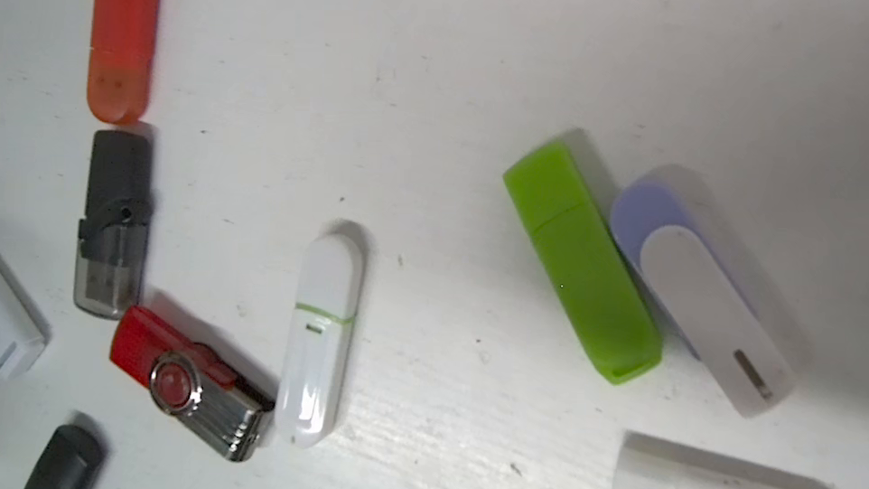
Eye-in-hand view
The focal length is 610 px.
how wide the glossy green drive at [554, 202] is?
1.7 centimeters.

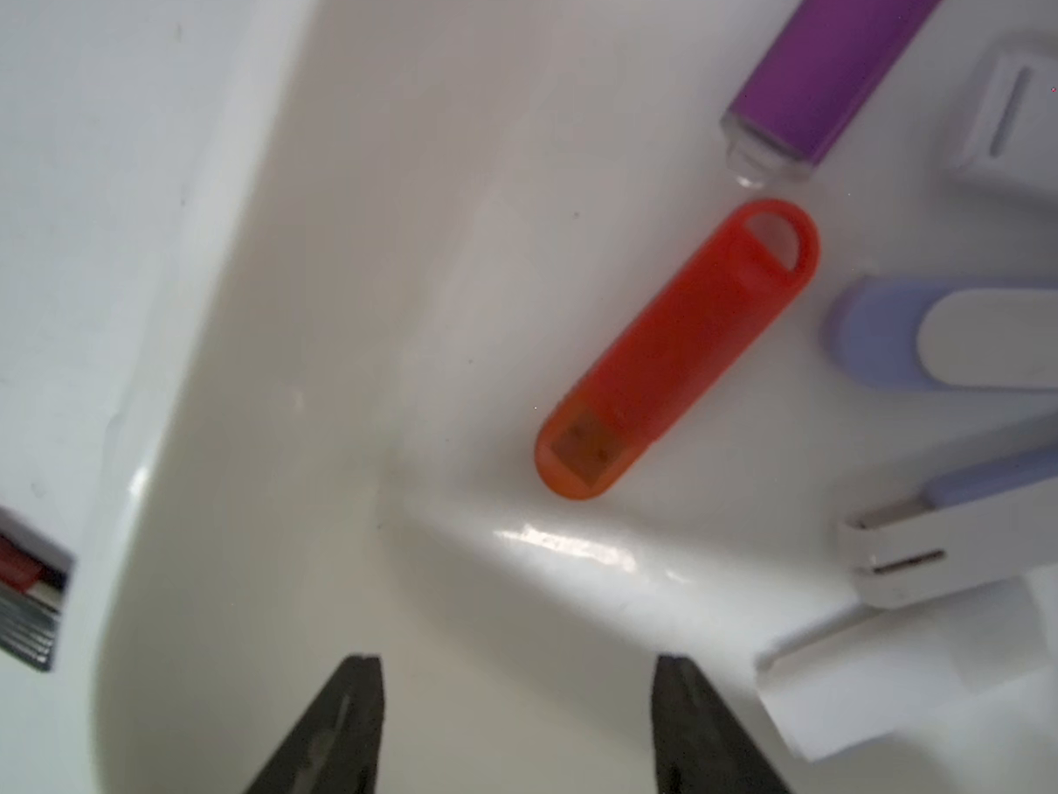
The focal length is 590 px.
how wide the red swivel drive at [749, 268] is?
1.8 centimeters.

